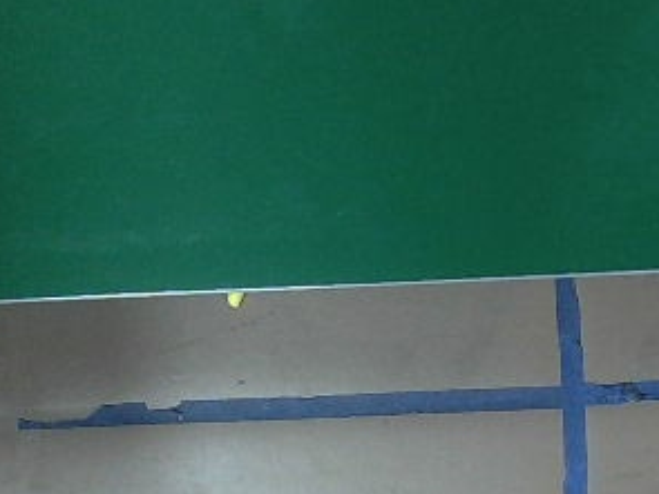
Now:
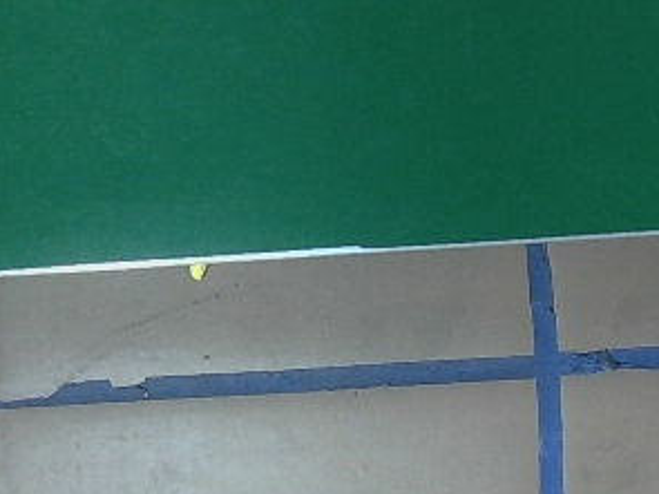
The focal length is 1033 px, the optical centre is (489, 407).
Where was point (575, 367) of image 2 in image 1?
[599, 398]
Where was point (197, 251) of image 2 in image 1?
[238, 281]
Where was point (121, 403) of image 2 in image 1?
[156, 425]
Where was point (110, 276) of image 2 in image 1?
[149, 301]
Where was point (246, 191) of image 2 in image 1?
[291, 223]
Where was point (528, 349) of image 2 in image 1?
[555, 380]
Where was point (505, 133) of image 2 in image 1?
[543, 172]
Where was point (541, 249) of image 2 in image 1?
[570, 284]
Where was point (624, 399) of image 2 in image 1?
[647, 429]
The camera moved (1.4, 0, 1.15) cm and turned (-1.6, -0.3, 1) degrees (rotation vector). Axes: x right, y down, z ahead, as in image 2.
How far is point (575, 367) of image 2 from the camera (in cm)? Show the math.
In image 1: (599, 398)
Lens distortion: small
With the camera's turn undone = (599, 398) rotated by (1.6, 0.3, -1) degrees = (604, 367)
Disparity in x = 604 - 575 = 29 px
Pixels from centre = 604 - 489 = 115 px
Depth = (focal length * move right - pixels from centre * move ahead) / disparity = (1033 * 1.4 - 115 * 1.15) / 29 = (1446.2 - 132.25) / 29 = 1313.95 / 29 = 45.3 cm
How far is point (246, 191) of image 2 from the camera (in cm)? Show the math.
In image 1: (291, 223)
Lens distortion: small
With the camera's turn undone = (291, 223) rotated by (1.6, 0.3, -1) degrees = (292, 197)
Disparity in x = 292 - 246 = 46 px
Pixels from centre = 292 - 489 = -197 px
Depth = (focal length * move right - pixels from centre * move ahead) / disparity = (1033 * 1.4 - (-197) * 1.15) / 46 = (1446.2 - (-226.55)) / 46 = 1672.75 / 46 = 36.4 cm
